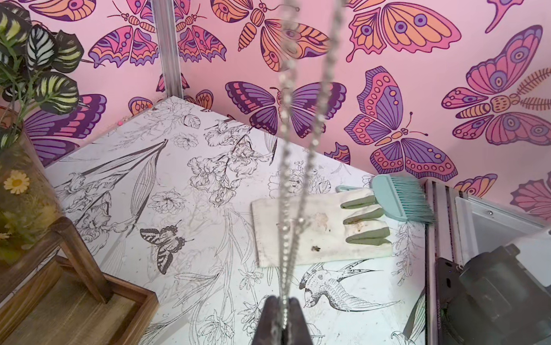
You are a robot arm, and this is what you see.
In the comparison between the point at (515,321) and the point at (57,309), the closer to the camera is the point at (515,321).
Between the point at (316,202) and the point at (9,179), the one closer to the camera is the point at (9,179).
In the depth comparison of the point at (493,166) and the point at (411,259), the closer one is the point at (411,259).
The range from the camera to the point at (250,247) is 44.4 cm.
